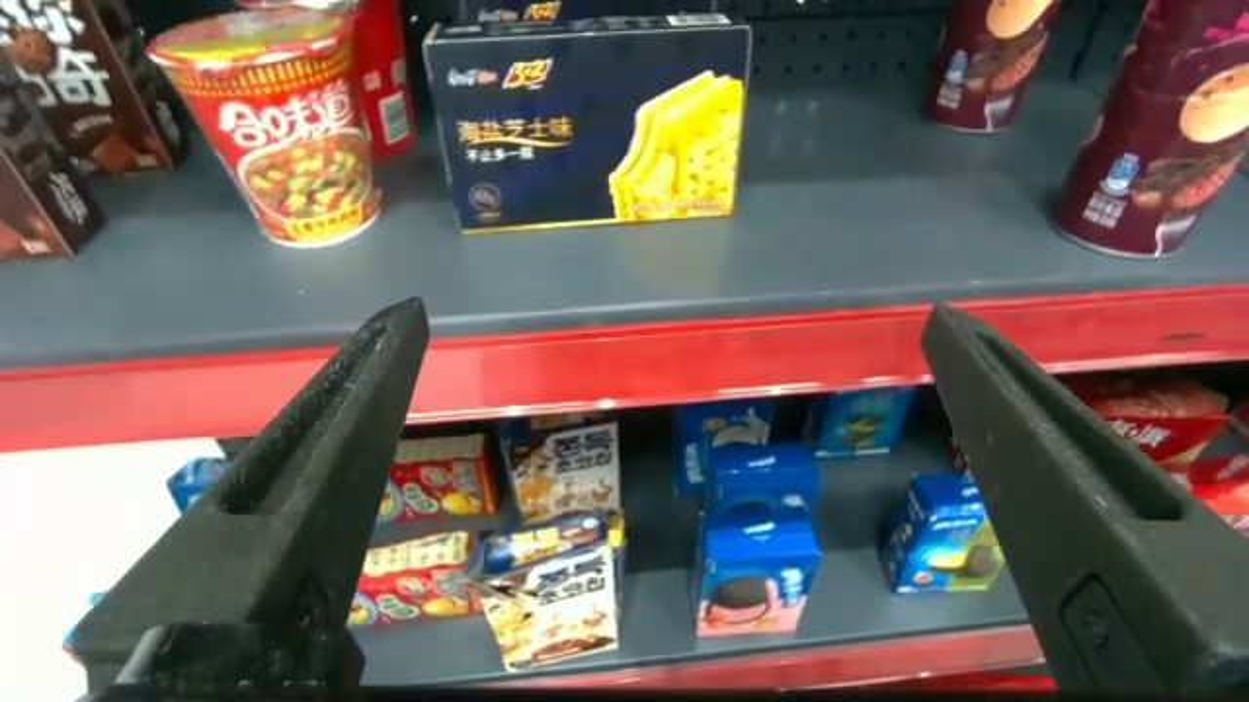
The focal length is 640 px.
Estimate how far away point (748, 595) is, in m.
0.56
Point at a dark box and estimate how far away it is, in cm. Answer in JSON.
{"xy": [584, 117], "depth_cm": 32.6}
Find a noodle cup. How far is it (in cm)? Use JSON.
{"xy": [283, 108], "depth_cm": 30.0}
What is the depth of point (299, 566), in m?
0.08
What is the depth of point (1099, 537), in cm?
7.7
